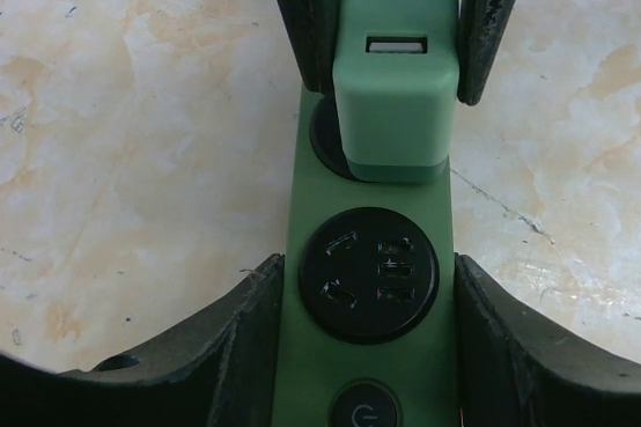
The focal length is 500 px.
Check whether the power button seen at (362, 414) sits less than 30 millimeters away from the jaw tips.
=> no
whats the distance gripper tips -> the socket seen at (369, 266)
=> Around 24 millimeters, I'd say.
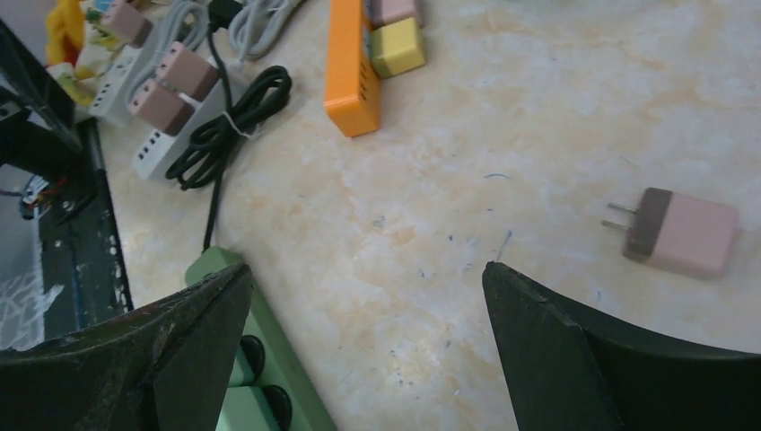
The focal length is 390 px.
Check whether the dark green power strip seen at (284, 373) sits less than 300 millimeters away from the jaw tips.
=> yes
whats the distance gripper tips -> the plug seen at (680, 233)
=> Around 180 millimeters, I'd say.
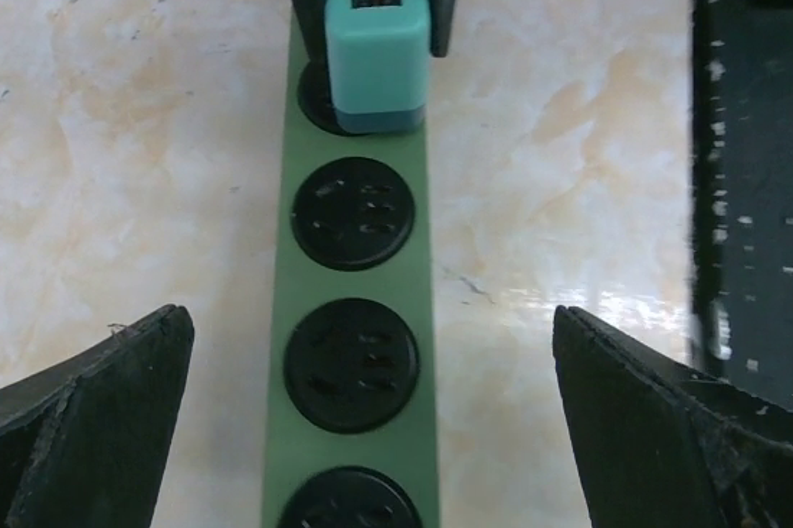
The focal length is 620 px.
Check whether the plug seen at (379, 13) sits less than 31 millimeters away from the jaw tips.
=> no
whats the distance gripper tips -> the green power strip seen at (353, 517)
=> Around 46 millimeters, I'd say.
